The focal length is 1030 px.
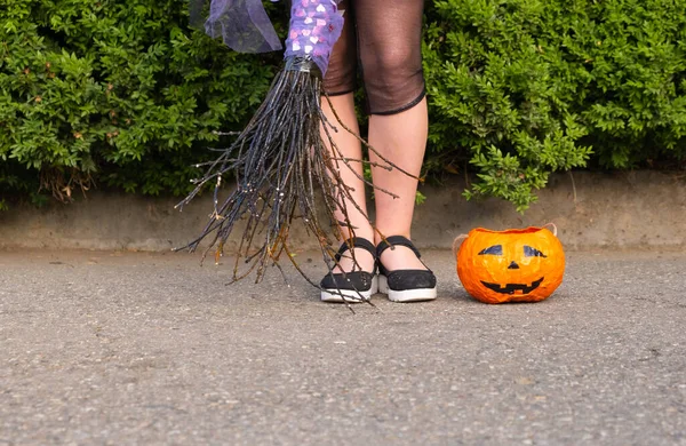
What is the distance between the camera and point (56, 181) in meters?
4.78

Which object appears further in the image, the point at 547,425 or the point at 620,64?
the point at 620,64

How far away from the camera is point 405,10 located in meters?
3.42

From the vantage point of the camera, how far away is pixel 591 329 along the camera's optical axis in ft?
9.90

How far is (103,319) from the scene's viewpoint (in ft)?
10.6

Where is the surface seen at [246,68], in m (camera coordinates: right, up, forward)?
(-0.42, 0.67, 4.46)

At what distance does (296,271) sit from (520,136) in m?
1.13

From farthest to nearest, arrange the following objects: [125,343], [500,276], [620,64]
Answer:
1. [620,64]
2. [500,276]
3. [125,343]

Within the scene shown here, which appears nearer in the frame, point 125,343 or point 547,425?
point 547,425

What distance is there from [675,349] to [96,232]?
3075 millimetres

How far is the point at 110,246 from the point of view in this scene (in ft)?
16.4

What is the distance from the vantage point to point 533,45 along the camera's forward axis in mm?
4410

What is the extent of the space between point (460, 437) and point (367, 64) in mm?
1711

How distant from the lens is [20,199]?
5004mm

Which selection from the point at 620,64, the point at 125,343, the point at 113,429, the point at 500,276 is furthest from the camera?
the point at 620,64

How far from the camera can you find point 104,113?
14.9 feet

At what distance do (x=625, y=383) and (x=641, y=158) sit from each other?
8.46ft

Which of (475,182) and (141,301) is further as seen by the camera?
(475,182)

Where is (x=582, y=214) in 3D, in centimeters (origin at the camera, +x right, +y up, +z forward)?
(115, 4, 495)

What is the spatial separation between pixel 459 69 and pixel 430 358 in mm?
2015

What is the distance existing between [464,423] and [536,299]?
141cm

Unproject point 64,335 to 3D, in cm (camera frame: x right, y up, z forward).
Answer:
(-81, -33, 298)

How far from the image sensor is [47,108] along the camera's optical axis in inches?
174
